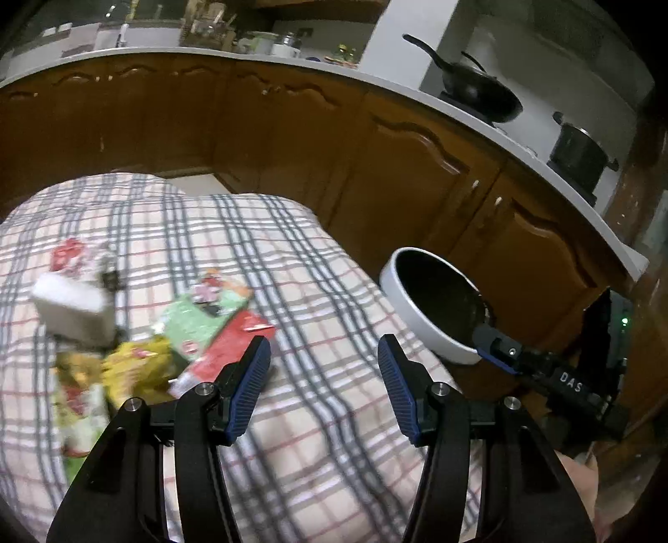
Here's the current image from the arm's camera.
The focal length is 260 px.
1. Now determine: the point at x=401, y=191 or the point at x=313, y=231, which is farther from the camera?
The point at x=401, y=191
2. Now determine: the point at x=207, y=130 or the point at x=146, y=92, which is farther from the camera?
The point at x=207, y=130
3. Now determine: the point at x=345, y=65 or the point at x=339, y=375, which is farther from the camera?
The point at x=345, y=65
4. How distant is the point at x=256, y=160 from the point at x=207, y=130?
46.9 cm
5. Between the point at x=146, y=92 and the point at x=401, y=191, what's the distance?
124.6 cm
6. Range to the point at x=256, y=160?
107.8 cm
